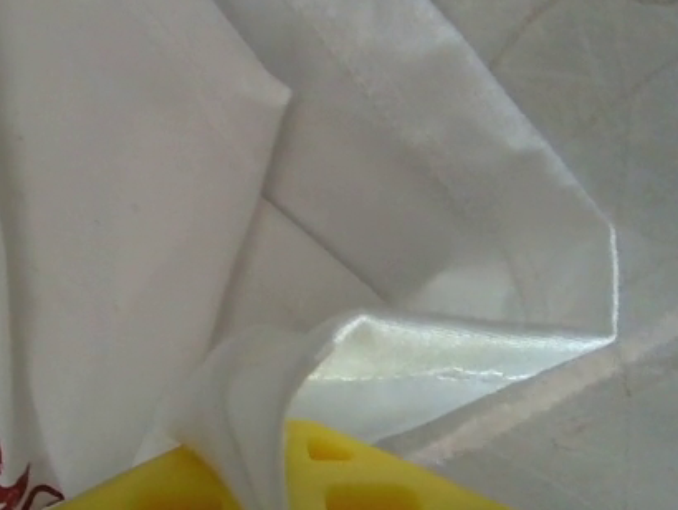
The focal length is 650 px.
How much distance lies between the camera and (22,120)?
0.540 ft

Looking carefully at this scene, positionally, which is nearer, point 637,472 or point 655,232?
point 655,232

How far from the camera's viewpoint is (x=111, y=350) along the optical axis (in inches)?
7.50

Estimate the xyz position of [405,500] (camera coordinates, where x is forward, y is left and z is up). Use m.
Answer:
(0.073, -0.007, -0.026)

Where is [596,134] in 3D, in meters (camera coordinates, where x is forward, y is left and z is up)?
(0.123, -0.047, 0.022)

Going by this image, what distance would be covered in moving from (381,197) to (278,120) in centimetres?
2.8

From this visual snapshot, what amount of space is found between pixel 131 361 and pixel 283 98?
0.097m

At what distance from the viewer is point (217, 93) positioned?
142 millimetres

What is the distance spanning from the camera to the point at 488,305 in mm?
143

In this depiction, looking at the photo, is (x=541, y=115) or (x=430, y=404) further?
(x=430, y=404)

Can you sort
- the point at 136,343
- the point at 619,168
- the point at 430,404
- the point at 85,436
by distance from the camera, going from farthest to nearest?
the point at 85,436 → the point at 136,343 → the point at 430,404 → the point at 619,168

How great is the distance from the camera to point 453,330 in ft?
0.433

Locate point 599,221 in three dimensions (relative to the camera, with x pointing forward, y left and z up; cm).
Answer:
(13.0, -4.9, 0.7)

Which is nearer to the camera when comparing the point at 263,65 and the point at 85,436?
the point at 263,65

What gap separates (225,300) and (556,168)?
0.086 meters

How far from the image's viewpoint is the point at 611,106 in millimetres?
121

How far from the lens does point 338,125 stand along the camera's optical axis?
5.39 inches

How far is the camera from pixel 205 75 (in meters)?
0.141

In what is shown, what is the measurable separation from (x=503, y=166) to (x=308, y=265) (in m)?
0.051

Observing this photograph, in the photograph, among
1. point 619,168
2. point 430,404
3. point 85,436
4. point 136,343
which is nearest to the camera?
point 619,168

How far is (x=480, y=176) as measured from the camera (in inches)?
5.20

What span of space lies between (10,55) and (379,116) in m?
0.099
